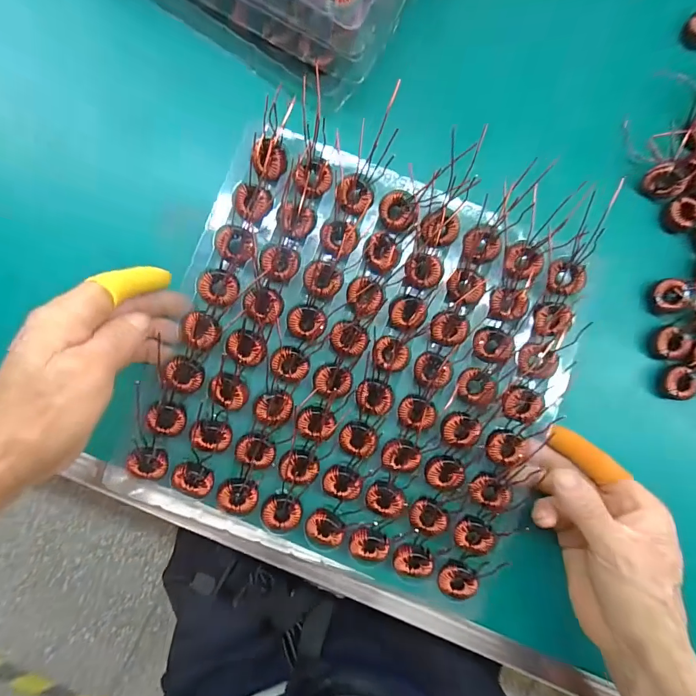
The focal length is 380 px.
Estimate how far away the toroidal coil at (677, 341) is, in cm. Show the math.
Edges: (654, 343), (695, 343)
Real size ~ 3.2 cm
Apparent size = 695 - 654 = 41 px
Distance from the camera = focal length * real size / apparent size = 380 * 3.2 / 41 = 29.7 cm
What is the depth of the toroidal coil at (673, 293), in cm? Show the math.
Edges: (650, 295), (695, 295)
Real size ~ 3.5 cm
Apparent size = 695 - 650 = 45 px
Distance from the camera = focal length * real size / apparent size = 380 * 3.5 / 45 = 29.6 cm
